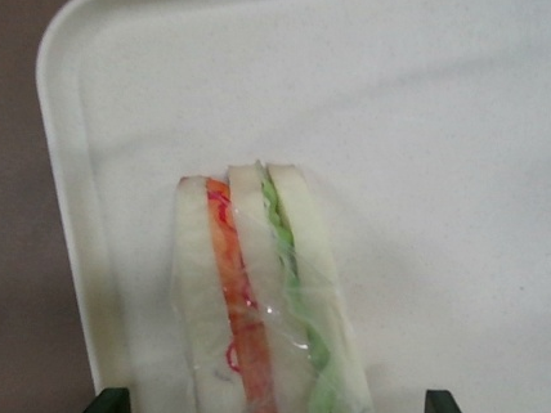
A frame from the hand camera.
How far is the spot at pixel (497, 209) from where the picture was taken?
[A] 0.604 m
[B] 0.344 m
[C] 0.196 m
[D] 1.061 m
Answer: C
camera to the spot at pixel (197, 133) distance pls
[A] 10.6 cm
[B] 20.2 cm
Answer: B
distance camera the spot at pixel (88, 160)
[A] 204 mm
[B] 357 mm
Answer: A
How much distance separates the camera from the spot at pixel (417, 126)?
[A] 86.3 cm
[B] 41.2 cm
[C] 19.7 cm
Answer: C
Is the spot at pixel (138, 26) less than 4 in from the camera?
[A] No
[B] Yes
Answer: A
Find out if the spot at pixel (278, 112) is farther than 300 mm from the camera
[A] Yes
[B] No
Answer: B
